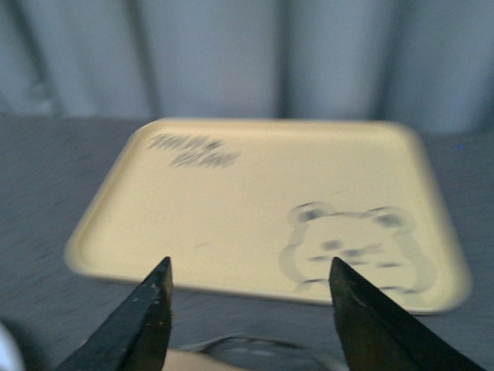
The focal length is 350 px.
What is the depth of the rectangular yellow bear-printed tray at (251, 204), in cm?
32.7
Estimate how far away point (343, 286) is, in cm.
9.0
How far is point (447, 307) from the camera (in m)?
0.237
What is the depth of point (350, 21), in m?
0.330
